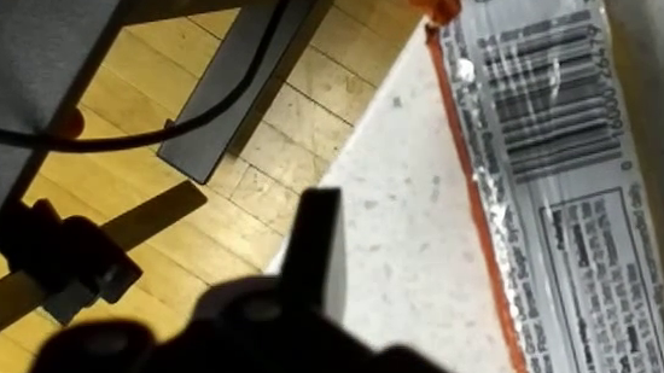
Query: Which one is deeper in the image, the snack bar near (559, 176) or the wooden floor near (143, 80)?
Result: the wooden floor
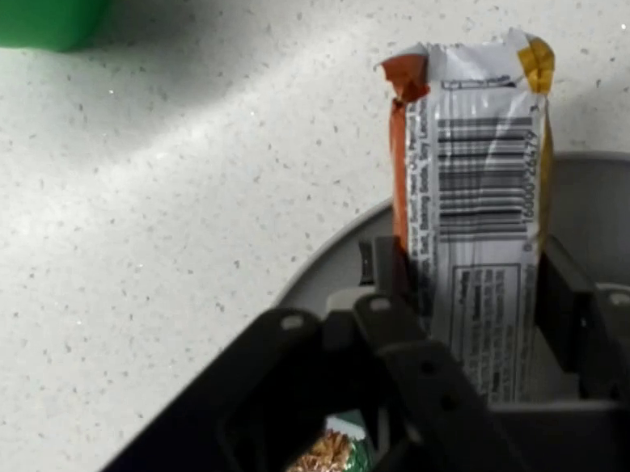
Query: Which one is deeper in the image, the point at (279, 235) or the point at (572, 239)?
Result: the point at (279, 235)
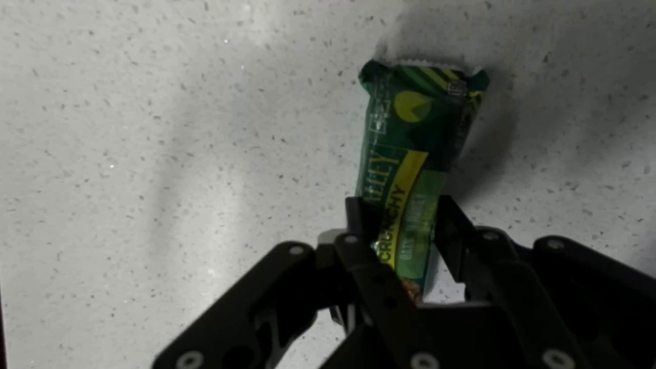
Query: Which one is deeper in the image, the green-and-yellow wrapped snack bar near (410, 164) or the point at (10, 297)?
Result: the point at (10, 297)
